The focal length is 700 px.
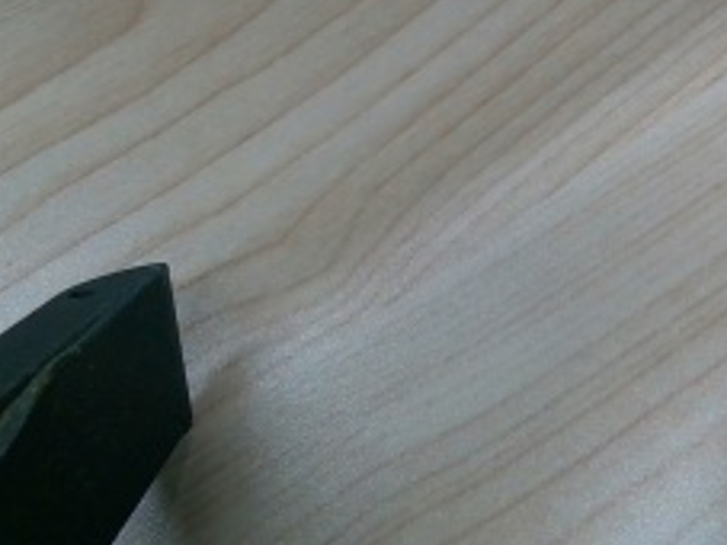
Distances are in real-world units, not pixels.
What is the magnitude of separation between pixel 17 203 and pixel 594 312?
109mm

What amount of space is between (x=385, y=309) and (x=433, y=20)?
67mm

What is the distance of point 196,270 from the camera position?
13.2 centimetres

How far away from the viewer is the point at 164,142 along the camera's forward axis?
14.3 cm

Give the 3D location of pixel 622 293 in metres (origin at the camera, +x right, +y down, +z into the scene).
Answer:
(0.048, 0.004, 0.122)

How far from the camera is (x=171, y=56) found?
0.151m

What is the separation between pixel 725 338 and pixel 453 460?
0.176ft

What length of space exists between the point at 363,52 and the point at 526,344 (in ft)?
0.233

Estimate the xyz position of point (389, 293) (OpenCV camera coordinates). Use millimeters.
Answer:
(5, 4, 127)

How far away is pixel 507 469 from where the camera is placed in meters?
0.113

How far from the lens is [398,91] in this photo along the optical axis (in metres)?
0.144

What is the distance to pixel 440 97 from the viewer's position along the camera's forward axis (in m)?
0.143

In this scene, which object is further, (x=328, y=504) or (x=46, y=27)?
(x=46, y=27)

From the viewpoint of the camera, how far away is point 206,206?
13.7cm

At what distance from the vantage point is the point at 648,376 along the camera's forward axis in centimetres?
11.6

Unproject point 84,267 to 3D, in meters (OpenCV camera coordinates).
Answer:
(-0.049, -0.001, 0.134)

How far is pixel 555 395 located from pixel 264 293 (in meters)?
0.055

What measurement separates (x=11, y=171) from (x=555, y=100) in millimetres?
107

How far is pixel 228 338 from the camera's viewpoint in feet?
0.417
